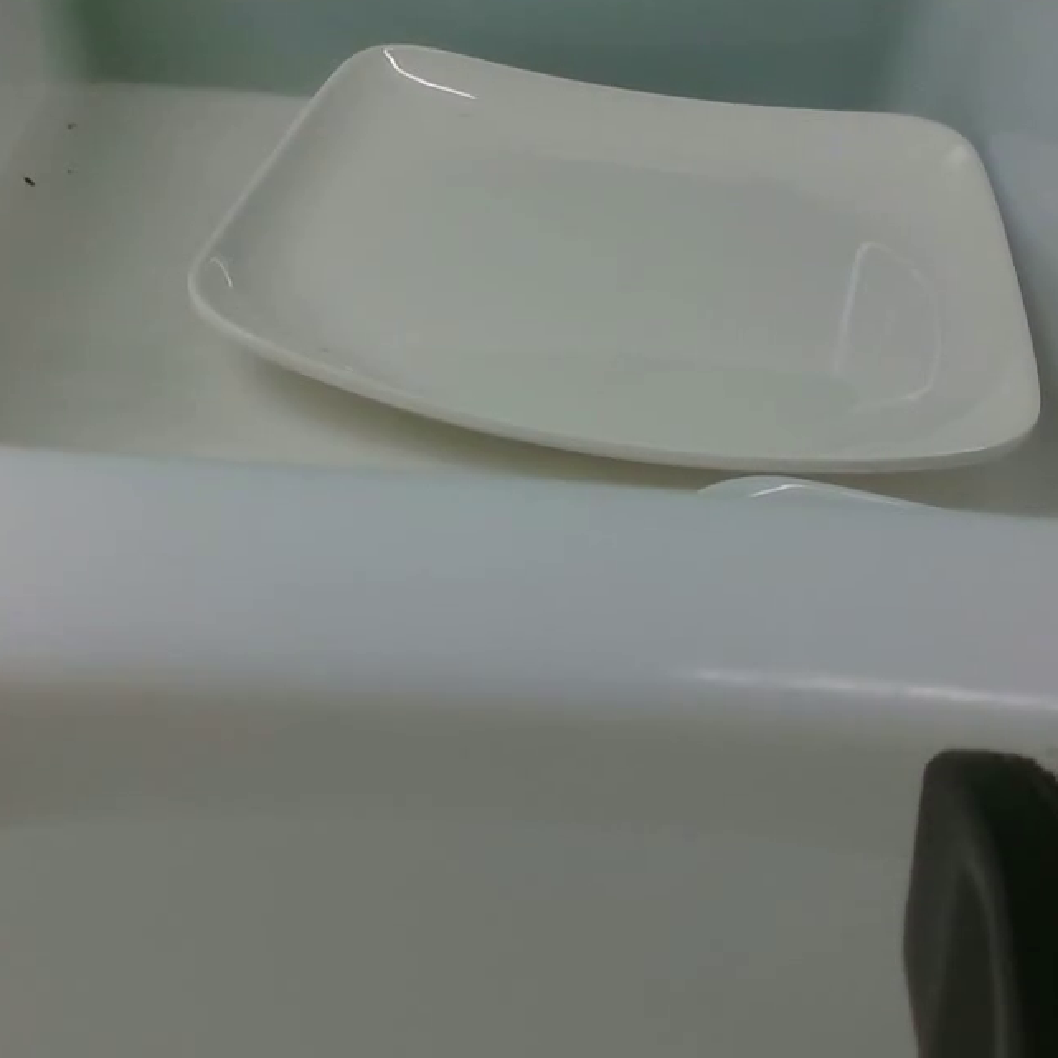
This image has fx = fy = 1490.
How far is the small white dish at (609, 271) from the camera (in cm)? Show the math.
Real size: about 24.6 cm
Edges: (231, 212), (1025, 323)
Size in pixels = sqrt((1025 - 231)^2 + (323 - 212)^2) = 802 px
Depth = focal length * real size / size in pixels = 1490 * 24.6 / 802 = 45.7 cm
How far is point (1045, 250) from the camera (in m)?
0.459
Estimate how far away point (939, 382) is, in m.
0.434
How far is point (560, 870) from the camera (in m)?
0.144
